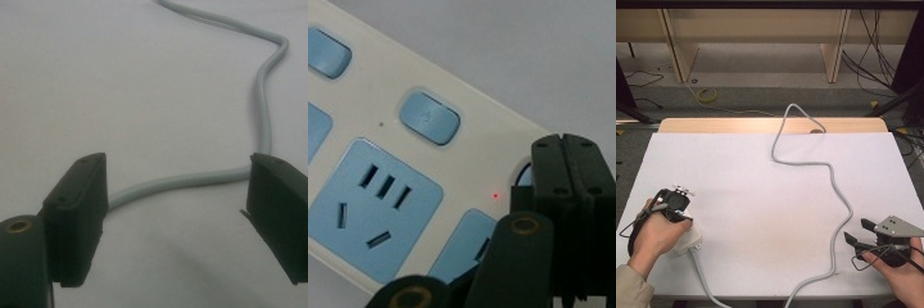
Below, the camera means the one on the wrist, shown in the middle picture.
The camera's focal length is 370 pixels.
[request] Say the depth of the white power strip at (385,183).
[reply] About 0.119 metres.
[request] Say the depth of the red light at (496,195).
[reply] About 0.111 metres.
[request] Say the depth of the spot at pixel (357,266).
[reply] About 0.119 metres.
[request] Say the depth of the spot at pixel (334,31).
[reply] About 0.127 metres.
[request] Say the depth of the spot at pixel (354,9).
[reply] About 0.159 metres.
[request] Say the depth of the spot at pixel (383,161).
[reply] About 0.119 metres.
